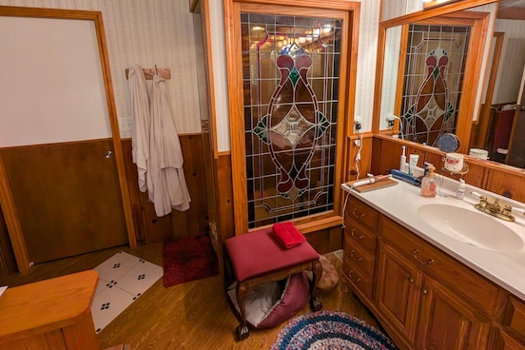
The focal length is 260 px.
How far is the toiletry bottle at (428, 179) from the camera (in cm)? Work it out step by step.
Endpoints: (428, 165), (428, 197)
Physical span: about 20.0 cm
Span in the image = 197 - 165 = 32 px
Depth = focal length * physical span / span in the image = 260 * 20.0 / 32 = 162.5 cm
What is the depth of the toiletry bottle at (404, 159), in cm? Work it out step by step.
Endpoints: (403, 145), (403, 172)
Physical span: about 20.5 cm
Span in the image = 172 - 145 = 27 px
Depth = focal length * physical span / span in the image = 260 * 20.5 / 27 = 197.4 cm
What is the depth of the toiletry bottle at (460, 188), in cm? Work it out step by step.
Endpoints: (462, 178), (459, 199)
Physical span: about 12.7 cm
Span in the image = sqrt((462 - 459)^2 + (199 - 178)^2) = 21 px
Depth = focal length * physical span / span in the image = 260 * 12.7 / 21 = 157.2 cm
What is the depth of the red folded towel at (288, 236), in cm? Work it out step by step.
Endpoints: (277, 222), (296, 246)
Physical span: about 21.1 cm
Span in the image = sqrt((296 - 277)^2 + (246 - 222)^2) = 31 px
Depth = focal length * physical span / span in the image = 260 * 21.1 / 31 = 177.0 cm
